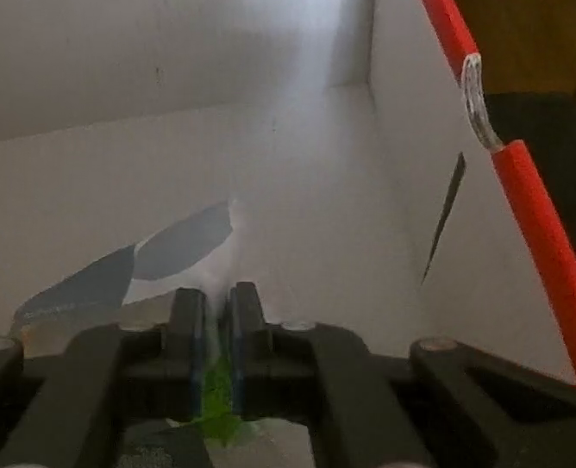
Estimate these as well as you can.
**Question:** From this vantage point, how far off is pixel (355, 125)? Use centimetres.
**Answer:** 27.7cm

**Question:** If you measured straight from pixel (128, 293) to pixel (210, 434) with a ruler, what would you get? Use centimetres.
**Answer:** 3.5cm

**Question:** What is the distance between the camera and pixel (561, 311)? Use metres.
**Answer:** 0.125m

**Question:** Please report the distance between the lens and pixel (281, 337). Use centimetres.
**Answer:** 10.1cm

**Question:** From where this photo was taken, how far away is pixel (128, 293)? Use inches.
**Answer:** 5.3in

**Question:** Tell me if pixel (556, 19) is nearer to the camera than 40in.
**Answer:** no

